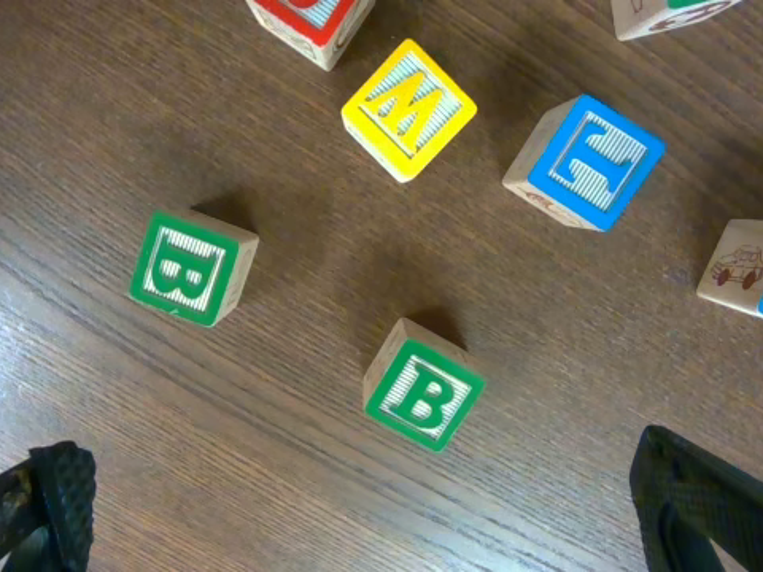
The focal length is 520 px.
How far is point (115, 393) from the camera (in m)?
0.206
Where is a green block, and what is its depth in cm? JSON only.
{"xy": [426, 391], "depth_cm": 16.7}
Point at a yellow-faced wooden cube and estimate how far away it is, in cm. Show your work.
Location: (407, 110)
Edges: (368, 150), (444, 74)
Apparent size = √((444 − 368)² + (150 − 74)²) = 107 px
Physical size ≈ 3.1 cm
Depth = focal length × physical size / apparent size = 520 × 3.1 / 107 = 15.1 cm
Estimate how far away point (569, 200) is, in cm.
15.5
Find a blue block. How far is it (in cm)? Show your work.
Location: (598, 159)
Edges: (567, 208), (626, 117)
Apparent size = √((626 − 567)² + (208 − 117)²) = 108 px
Physical size ≈ 3.1 cm
Depth = focal length × physical size / apparent size = 520 × 3.1 / 108 = 14.9 cm
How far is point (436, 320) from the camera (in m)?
0.195
